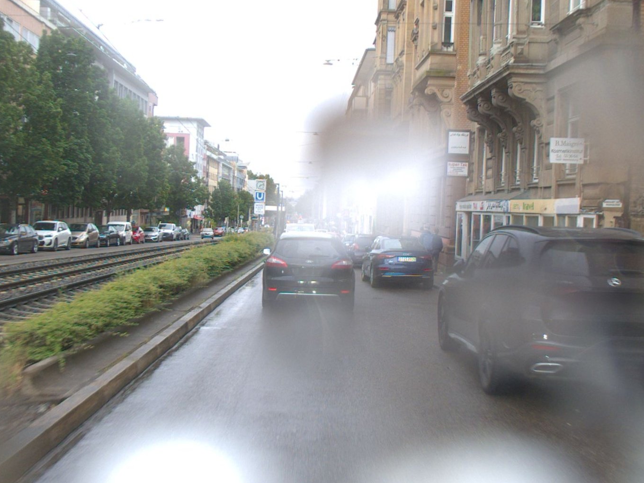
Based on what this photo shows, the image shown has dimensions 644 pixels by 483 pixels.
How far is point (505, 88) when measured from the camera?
20388mm

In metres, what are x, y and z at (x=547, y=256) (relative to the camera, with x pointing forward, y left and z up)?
(7.07, -2.05, -0.13)

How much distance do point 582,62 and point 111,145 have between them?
154ft

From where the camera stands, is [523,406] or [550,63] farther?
[550,63]

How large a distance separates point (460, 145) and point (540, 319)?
20626 millimetres

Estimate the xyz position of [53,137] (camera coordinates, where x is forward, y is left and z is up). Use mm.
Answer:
(43824, 15660, 5770)

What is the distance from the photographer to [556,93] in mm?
18341

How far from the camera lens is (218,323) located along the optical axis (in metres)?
11.7

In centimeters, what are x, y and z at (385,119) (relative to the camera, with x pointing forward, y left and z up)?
(5148, -427, 783)

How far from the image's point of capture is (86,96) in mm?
50856

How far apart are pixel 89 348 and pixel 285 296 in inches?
265

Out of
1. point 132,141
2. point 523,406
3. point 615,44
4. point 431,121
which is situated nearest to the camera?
point 523,406

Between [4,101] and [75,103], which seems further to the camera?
[75,103]

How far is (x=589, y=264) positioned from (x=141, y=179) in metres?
61.5

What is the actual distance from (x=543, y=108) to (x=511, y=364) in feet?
42.6

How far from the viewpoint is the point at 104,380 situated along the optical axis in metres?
6.34

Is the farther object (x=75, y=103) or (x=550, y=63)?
(x=75, y=103)

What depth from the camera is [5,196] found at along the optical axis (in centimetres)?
5226

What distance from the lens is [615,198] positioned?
609 inches

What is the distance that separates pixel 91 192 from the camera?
57823 millimetres

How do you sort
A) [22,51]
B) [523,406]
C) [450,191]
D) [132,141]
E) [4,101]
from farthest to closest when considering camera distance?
[132,141]
[22,51]
[4,101]
[450,191]
[523,406]

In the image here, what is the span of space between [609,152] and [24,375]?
41.5 ft

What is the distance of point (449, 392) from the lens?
716cm
